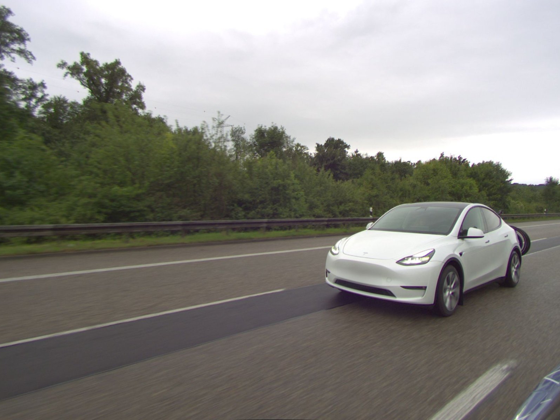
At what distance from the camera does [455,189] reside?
37.7 meters

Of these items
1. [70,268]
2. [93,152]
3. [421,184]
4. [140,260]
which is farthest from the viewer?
[421,184]

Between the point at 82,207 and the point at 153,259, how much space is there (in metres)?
6.54

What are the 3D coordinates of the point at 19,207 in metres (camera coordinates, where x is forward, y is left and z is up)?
(12.82, 9.71, 0.10)

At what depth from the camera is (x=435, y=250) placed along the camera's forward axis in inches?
193

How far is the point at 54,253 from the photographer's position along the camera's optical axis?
973 centimetres

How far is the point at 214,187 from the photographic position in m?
16.9

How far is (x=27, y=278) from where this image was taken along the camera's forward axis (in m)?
6.83

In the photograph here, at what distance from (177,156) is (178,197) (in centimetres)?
199

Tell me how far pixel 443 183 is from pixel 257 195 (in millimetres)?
23132

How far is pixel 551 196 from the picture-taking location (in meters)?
63.8

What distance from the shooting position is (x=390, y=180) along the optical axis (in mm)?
36484

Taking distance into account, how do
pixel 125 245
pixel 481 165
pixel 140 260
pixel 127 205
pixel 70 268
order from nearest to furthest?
1. pixel 70 268
2. pixel 140 260
3. pixel 125 245
4. pixel 127 205
5. pixel 481 165

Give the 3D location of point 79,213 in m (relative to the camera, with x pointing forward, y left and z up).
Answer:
(13.73, 7.99, -0.14)

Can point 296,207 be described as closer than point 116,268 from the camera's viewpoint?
No

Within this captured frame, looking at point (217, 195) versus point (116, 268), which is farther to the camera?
point (217, 195)

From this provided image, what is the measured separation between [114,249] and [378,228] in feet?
27.0

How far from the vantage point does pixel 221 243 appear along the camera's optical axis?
1326 centimetres

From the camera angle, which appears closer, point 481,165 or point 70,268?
point 70,268

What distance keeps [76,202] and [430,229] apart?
1305 centimetres

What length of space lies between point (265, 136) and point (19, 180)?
16.3 m

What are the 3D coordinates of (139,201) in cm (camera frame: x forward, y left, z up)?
(1583, 643, 38)

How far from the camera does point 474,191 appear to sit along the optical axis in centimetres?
3802
